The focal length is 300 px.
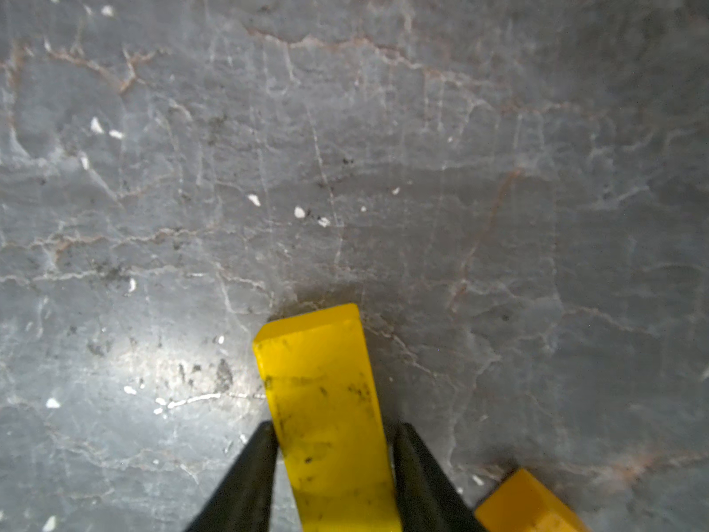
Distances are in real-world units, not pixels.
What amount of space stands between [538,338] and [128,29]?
5.79 inches

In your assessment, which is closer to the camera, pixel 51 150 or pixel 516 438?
pixel 51 150

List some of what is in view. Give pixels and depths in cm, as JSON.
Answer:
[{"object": "yellow block", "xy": [321, 369], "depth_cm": 7.8}]

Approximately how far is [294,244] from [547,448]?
0.11 m

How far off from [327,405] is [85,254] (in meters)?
0.09

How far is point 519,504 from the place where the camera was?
0.311ft

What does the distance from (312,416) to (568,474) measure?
94 millimetres

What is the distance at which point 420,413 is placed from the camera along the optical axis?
101 millimetres

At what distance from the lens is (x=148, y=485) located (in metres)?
0.10

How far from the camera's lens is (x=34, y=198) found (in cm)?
8.4

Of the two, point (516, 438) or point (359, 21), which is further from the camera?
point (516, 438)

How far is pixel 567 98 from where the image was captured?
0.09 metres

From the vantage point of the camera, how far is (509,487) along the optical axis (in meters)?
0.10

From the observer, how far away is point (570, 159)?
0.295ft

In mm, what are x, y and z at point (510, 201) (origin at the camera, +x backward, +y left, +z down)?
(-91, -46, -18)

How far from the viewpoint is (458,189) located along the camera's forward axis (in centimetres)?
9.0

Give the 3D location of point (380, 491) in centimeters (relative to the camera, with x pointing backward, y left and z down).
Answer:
(-8.4, -0.7, 5.9)
